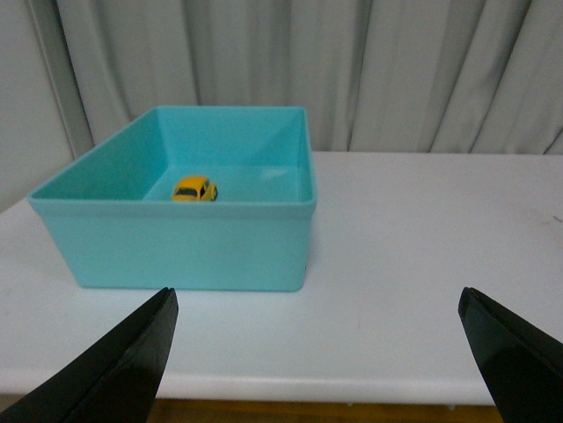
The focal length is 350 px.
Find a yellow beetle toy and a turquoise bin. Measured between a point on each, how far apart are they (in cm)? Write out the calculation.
Yellow beetle toy: at (194, 189), depth ≈ 47.3 cm
Turquoise bin: at (189, 252), depth ≈ 32.5 cm
Gap in the image plane ≈ 7.7 cm
Depth gap = 47.3 − 32.5 = 14.8 cm
Total distance = √(gap in the image plane² + depth gap²) = √(7.7² + 14.8²) = 16.7 cm
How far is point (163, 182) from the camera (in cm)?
56.8
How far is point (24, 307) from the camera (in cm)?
33.4
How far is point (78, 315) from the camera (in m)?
0.326
